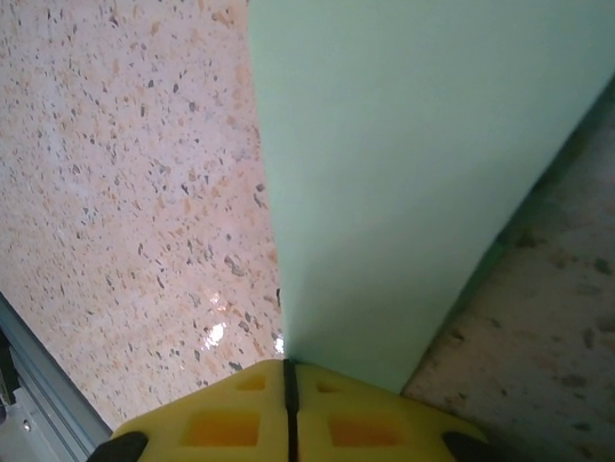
Does the point at 358,399 lie farther from the camera than the point at 180,114? Answer in JSON. -> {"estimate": false}
Any idea how far the point at 180,114 is from the point at 168,148? [centimeters] Round it. Answer in JSON. -> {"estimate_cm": 1}
What's the range from the camera to the point at 201,7? [centimeters] Round it. Answer in JSON. -> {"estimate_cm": 8}
Tell me the distance from the camera to the point at 297,54. [centimeters] Round it. Answer in JSON. -> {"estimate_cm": 7}
What's the length of the vector from the point at 374,325 to the point at 201,7? [centimeters] Round it. Answer in JSON. -> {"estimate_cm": 6}
What's the depth of the point at 374,325 in this frame? [centimeters] Round it. Answer in JSON. -> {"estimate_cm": 7}
I'd like the distance from the camera to the point at 168,148. [centimeters] Round it. Answer in JSON. -> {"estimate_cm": 10}
Distance from the point at 407,251 to the point at 297,54? [centimeters] Round it. Answer in JSON. -> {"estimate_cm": 3}
